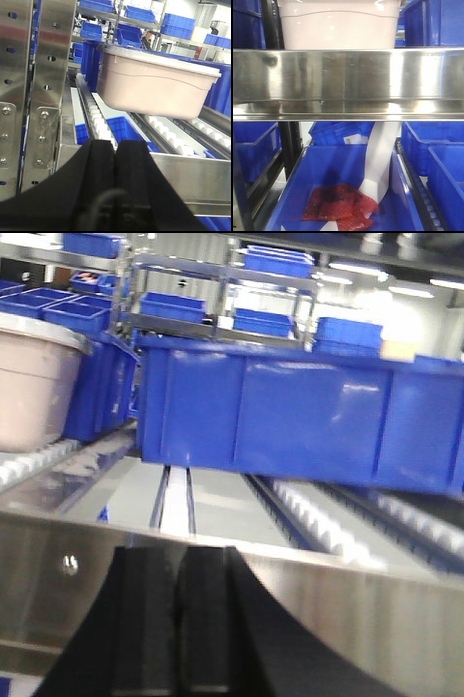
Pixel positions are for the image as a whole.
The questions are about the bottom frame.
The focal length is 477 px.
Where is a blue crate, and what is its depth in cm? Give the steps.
Pixel: (306, 412)
Opposite edges: (301, 478), (311, 353)
Span in pixels = sqrt((311 - 301)^2 + (478 - 353)^2) = 125 px
Actual span ≈ 16.1 cm
Depth = focal length * actual span / span in pixels = 477 * 16.1 / 125 = 61.4 cm
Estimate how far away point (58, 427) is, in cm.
62.9
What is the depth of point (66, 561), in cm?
25.5
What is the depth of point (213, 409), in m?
0.621
